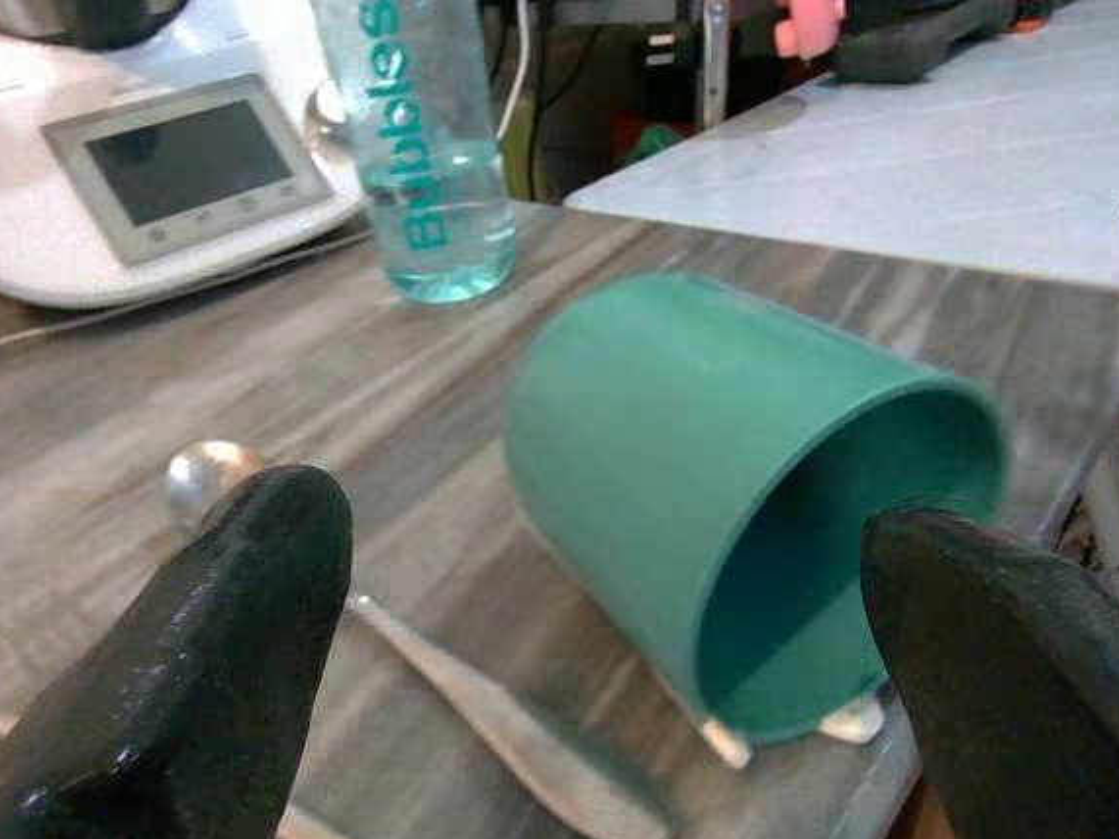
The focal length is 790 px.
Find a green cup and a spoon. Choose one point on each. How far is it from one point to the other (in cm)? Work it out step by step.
Green cup: at (706, 440), depth: about 13.9 cm
Spoon: at (583, 783), depth: about 16.6 cm
Difference across the image: about 7.5 cm
Depth difference = 16.6 - 13.9 = 2.7 cm
Straight-line distance = sqrt(difference across the image^2 + depth difference^2) = sqrt(7.5^2 + 2.7^2) = 8.0 cm
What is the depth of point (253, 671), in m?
0.070
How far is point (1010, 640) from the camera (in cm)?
7.0
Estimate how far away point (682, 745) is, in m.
0.174
